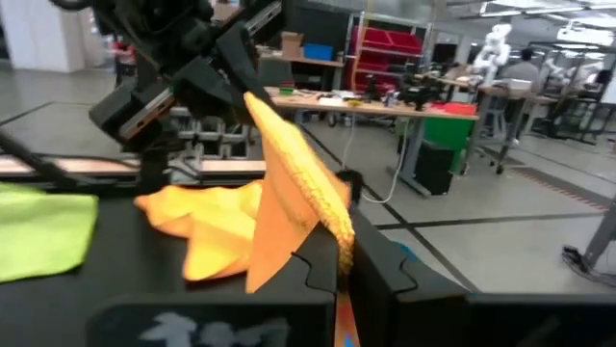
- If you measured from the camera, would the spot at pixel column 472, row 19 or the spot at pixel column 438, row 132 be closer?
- the spot at pixel column 438, row 132
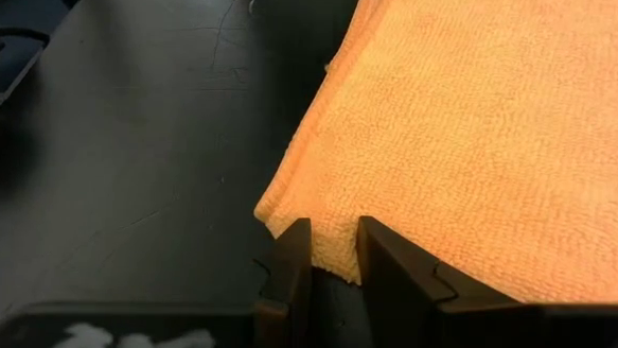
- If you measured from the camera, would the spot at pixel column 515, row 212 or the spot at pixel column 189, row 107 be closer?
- the spot at pixel column 515, row 212
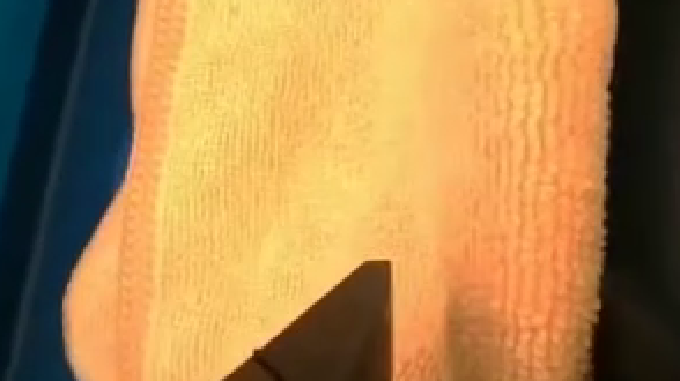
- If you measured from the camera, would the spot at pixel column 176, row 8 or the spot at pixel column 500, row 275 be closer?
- the spot at pixel column 500, row 275
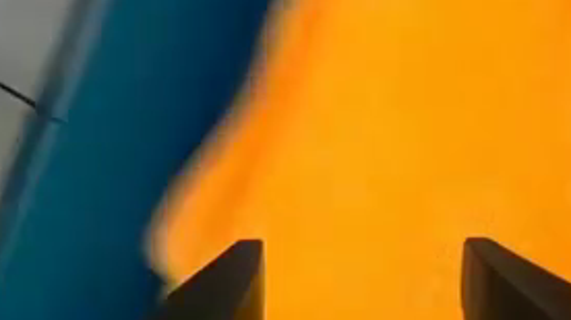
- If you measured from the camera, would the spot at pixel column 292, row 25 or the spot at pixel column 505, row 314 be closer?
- the spot at pixel column 505, row 314
